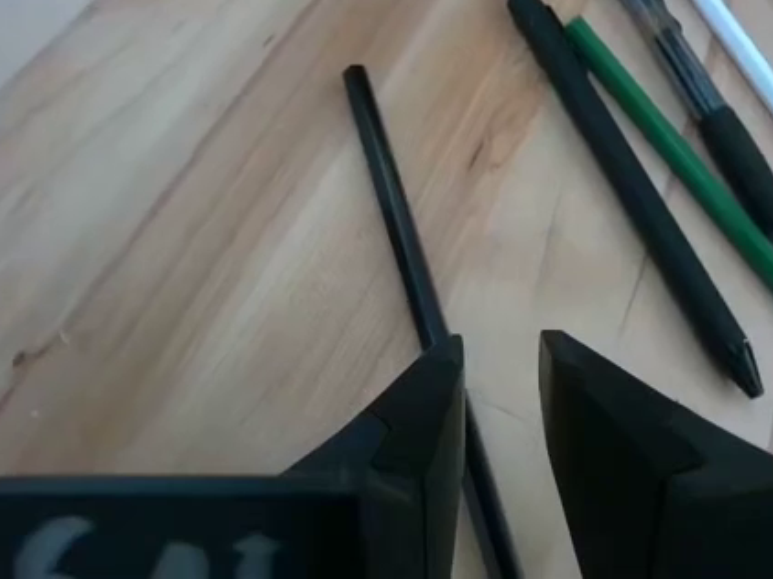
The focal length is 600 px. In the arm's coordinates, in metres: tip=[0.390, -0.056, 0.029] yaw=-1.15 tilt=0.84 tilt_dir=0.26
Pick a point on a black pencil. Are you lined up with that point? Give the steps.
Black pencil: pixel (484, 504)
Going straight down, the gripper lands at: (460, 404)
Error right in the image ≈ 0.005 m
Error up in the image ≈ -0.022 m
Image right, in the arm's axes = (cos(yaw), sin(yaw)) = (cos(-1.15), sin(-1.15)) = (0.408, -0.913)
Image up, in the arm's axes = (-sin(yaw), cos(yaw)) = (0.913, 0.408)
Move = error right * image right + error up * image up = 0.005 * (0.408, -0.913) + (-0.022) * (0.913, 0.408) = (-0.018, -0.014) m
New position = tip + move = (0.390, -0.056) + (-0.018, -0.014) = (0.372, -0.070) m
Length of the move = sqrt((-0.018)^2 + (-0.014)^2) = 0.023 m
Lined up (within 0.02 m)? 0.023 >= 0.02, so no
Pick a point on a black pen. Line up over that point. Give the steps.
Black pen: pixel (720, 334)
Going straight down, the gripper lands at: (460, 404)
Error right in the image ≈ 0.066 m
Error up in the image ≈ 0.019 m
Image right, in the arm's axes = (cos(yaw), sin(yaw)) = (cos(-1.15), sin(-1.15)) = (0.408, -0.913)
Image up, in the arm's axes = (-sin(yaw), cos(yaw)) = (0.913, 0.408)
Move = error right * image right + error up * image up = 0.066 * (0.408, -0.913) + 0.019 * (0.913, 0.408) = (0.044, -0.053) m
New position = tip + move = (0.390, -0.056) + (0.044, -0.053) = (0.434, -0.109) m
Length of the move = sqrt(0.044^2 + (-0.053)^2) = 0.069 m
Lined up before moving (within 0.02 m)? 0.069 >= 0.02, so no
